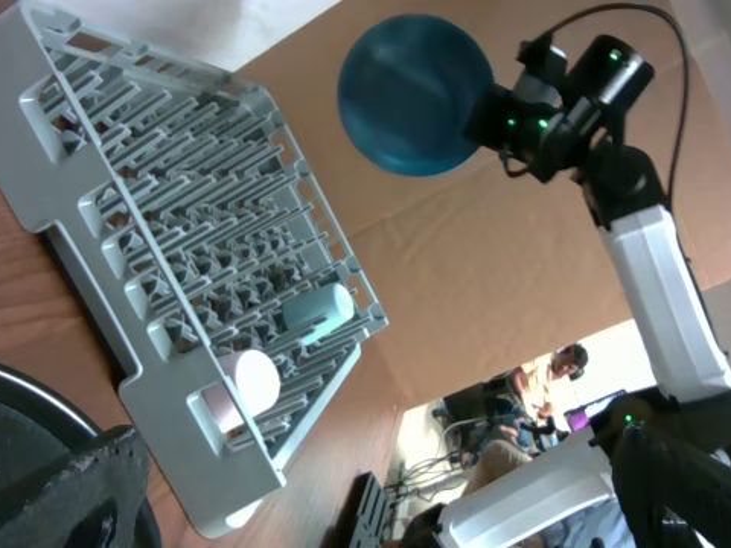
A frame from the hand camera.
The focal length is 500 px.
Looking at this photo, is the dark-blue plate seen at 410,93 or the spot at 708,527 farther from where the picture was taken? Reply in plain English.
The more distant is the dark-blue plate seen at 410,93.

Which has the larger distance to the camera, the spot at 576,445 or the spot at 239,149? Reply in plain English.
My answer is the spot at 239,149.

In terms of depth, which comes first from the camera: the spot at 424,308 or the spot at 649,463? Reply in plain English.
The spot at 649,463, it seems.

Would the spot at 238,223 be farther from the viewpoint than the spot at 446,373?
No.

For the log: distance between the spot at 708,527 and the dark-blue plate seen at 410,93, in cm? Reply in plain English.
It's about 56.5 centimetres.

